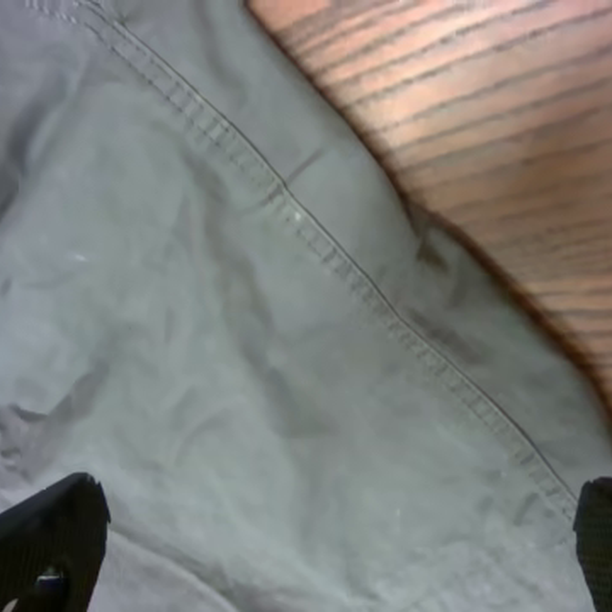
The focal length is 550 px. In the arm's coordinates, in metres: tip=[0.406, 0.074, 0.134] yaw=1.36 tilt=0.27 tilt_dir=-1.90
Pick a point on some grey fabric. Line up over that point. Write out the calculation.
Grey fabric: at (147, 303)
Where the gripper would land: (436, 259)
Gap right in the picture ≈ -0.140 m
Gap up in the picture ≈ -0.036 m
Picture right, in the arm's axes = (cos(yaw), sin(yaw)) = (cos(1.36), sin(1.36)) = (0.209, 0.978)
Picture up, in the arm's axes = (-sin(yaw), cos(yaw)) = (-0.978, 0.209)
Move = gap right · picture right + gap up · picture up = -0.140 · (0.209, 0.978) + (-0.036) · (-0.978, 0.209) = (0.006, -0.144) m
New position = tip + move = (0.406, 0.074) + (0.006, -0.144) = (0.412, -0.070) m
Distance to move = √(0.006² + (-0.144)²) = 0.144 m
Lined up to begin with (within 0.02 m)? 0.144 ≥ 0.02, so no
